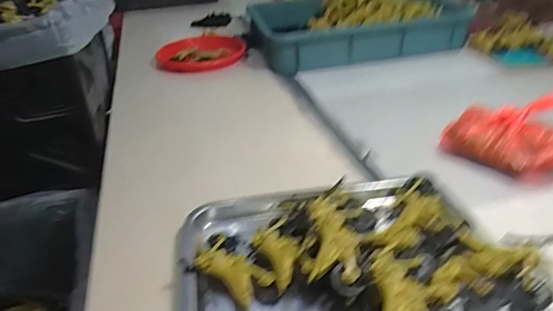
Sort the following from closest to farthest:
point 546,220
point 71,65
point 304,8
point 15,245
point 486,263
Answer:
point 486,263 → point 546,220 → point 71,65 → point 15,245 → point 304,8

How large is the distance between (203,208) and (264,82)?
524 millimetres

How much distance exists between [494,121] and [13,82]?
72.0 centimetres

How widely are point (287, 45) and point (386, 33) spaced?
23.8 centimetres

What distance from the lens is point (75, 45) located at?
0.653 m

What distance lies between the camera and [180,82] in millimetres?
1071

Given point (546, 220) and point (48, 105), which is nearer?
point (546, 220)

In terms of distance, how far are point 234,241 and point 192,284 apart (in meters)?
0.074

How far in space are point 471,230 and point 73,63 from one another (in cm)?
61.2

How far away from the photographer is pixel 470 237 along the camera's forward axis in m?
0.515

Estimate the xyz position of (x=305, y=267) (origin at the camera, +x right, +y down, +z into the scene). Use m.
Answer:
(0.031, 0.122, 0.466)

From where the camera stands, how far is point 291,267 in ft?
1.532

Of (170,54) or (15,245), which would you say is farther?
(170,54)

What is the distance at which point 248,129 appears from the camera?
1.085 m

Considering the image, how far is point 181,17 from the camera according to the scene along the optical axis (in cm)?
159.5

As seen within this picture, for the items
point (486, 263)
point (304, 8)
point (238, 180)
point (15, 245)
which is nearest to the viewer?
point (486, 263)

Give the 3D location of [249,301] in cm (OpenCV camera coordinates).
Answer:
(-3.0, 15.8, 46.3)

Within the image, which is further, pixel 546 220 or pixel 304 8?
pixel 304 8

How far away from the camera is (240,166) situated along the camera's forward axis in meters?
1.073

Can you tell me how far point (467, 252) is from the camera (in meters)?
0.486

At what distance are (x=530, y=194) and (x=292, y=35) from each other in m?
0.604

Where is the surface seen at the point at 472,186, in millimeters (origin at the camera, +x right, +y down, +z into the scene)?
(278, 45, 631)

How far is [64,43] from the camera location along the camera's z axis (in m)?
0.633
